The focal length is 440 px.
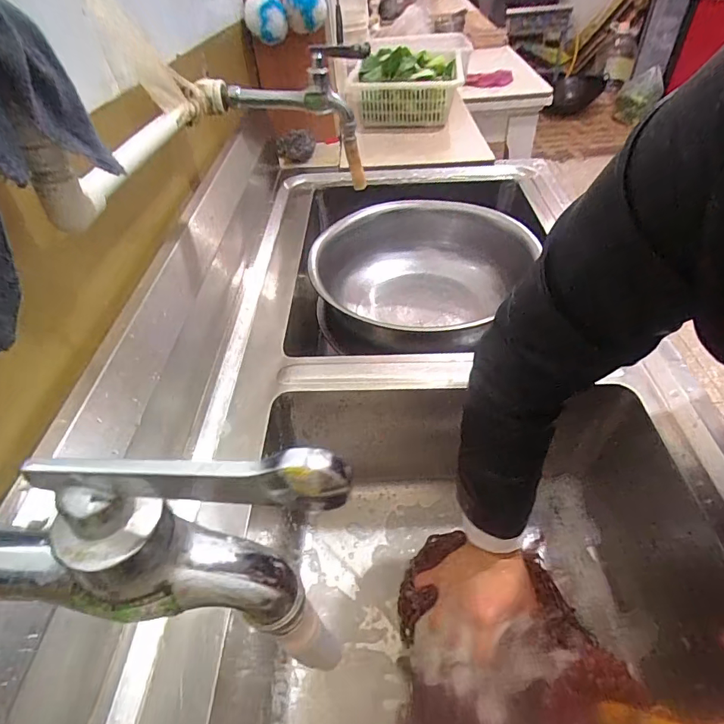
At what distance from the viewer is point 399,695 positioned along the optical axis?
483 mm

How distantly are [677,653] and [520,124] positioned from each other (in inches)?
61.21

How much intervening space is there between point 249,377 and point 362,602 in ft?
1.041

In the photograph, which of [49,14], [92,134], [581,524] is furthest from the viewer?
[581,524]

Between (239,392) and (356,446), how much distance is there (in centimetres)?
18.0

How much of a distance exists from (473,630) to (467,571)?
55mm

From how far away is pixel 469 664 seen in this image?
0.430 meters

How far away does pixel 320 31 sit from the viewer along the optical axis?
2.821 ft

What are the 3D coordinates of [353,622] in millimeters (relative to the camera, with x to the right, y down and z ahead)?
(-10, 320, 541)

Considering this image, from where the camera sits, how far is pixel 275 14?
810 mm

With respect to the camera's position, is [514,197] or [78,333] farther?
[514,197]

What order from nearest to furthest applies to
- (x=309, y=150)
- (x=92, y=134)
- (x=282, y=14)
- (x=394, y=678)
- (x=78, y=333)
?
1. (x=92, y=134)
2. (x=78, y=333)
3. (x=394, y=678)
4. (x=282, y=14)
5. (x=309, y=150)

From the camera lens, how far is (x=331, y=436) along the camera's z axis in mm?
586

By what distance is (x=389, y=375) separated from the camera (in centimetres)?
51.9

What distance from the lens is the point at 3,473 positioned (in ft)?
0.958

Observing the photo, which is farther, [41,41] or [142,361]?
[142,361]

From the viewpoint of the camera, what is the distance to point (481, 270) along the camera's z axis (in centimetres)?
81.5

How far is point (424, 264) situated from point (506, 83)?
111.6cm

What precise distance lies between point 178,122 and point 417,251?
509 mm

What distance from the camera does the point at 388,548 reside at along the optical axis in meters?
0.602

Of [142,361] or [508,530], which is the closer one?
[142,361]

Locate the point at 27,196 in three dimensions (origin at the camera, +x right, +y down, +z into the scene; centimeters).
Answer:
(-23.3, -11.6, 30.7)

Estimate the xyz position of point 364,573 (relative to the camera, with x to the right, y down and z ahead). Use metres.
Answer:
(0.003, 0.279, 0.581)
